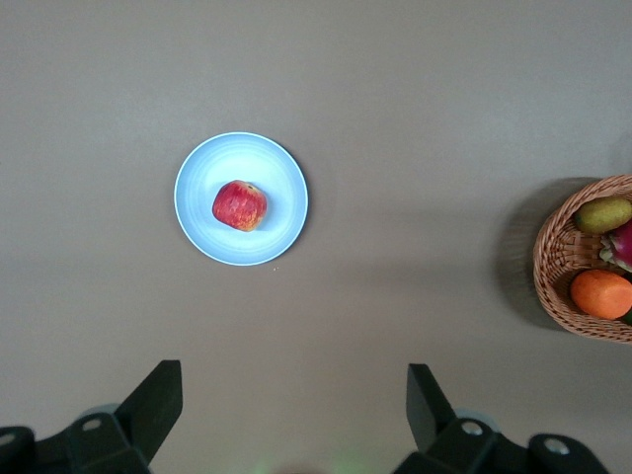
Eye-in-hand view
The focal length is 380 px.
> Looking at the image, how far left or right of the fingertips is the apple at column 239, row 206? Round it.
10 centimeters left
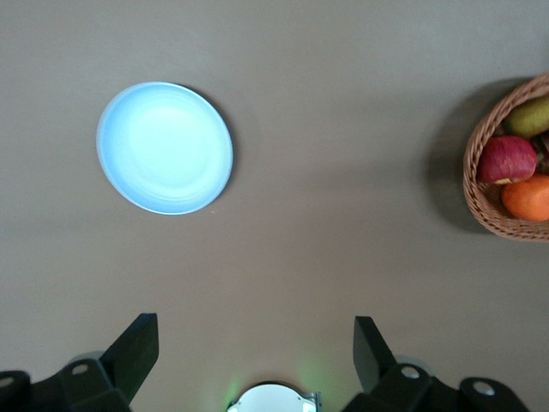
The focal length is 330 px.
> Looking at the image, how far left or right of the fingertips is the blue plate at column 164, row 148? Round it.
16 centimeters left
